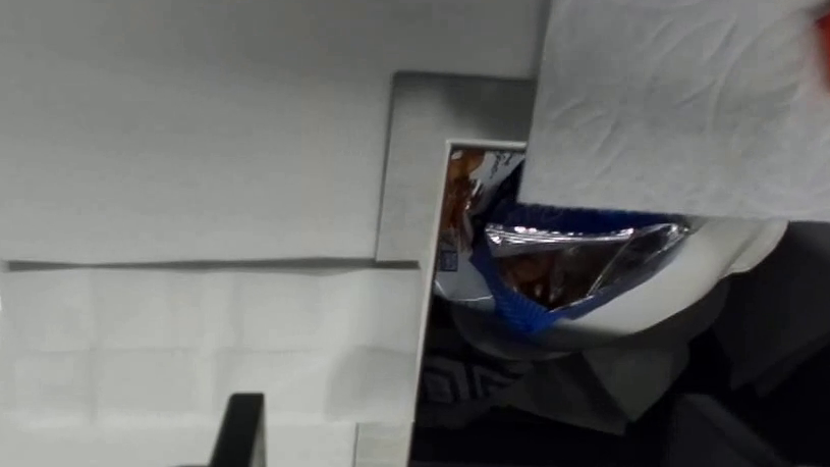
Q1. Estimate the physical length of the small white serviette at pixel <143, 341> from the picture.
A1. 5.0 inches

